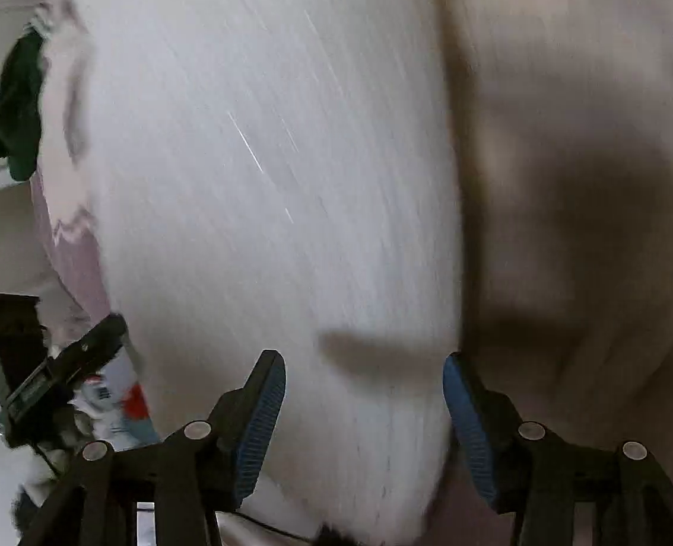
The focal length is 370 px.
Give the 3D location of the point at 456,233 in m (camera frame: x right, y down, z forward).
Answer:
(0.052, -0.017, 0.154)

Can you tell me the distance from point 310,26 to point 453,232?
0.124 meters

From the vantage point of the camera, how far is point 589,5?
0.089 metres

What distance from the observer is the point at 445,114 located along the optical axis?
0.456 ft

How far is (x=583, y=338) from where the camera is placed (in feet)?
0.444

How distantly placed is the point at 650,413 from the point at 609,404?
2.5cm

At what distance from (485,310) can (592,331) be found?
2.04 inches

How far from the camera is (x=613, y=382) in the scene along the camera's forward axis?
131 mm

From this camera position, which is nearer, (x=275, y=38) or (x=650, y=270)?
(x=650, y=270)

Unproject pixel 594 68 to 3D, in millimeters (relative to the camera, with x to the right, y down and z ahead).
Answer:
(97, -79, 98)

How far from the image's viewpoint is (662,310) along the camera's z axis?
110mm

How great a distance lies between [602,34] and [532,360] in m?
0.147

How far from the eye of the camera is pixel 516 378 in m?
0.159

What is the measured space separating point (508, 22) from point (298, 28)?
10.3 centimetres

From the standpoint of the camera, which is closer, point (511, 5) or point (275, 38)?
point (511, 5)

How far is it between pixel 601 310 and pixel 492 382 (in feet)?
0.213

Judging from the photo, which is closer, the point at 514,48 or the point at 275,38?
the point at 514,48

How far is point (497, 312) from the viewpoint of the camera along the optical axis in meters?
0.156

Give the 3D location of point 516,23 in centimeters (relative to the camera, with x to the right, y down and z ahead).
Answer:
(7.0, -10.0, 10.9)

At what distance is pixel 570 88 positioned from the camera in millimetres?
108

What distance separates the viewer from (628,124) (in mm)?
99
